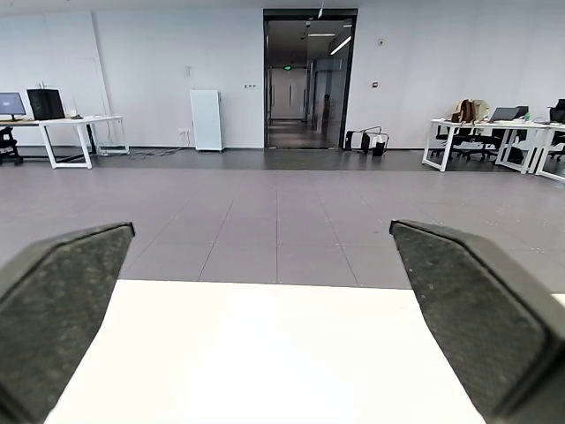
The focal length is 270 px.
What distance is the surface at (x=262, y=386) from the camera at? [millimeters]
Maybe 322 mm.

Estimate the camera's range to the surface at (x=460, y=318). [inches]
That's 3 in.

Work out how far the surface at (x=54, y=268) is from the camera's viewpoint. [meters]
0.06 m or so.

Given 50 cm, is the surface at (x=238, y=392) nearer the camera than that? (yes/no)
Yes.

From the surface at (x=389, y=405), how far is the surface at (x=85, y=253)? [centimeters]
Just about 35 cm.

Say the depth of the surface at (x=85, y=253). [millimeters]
I'd say 74 mm.

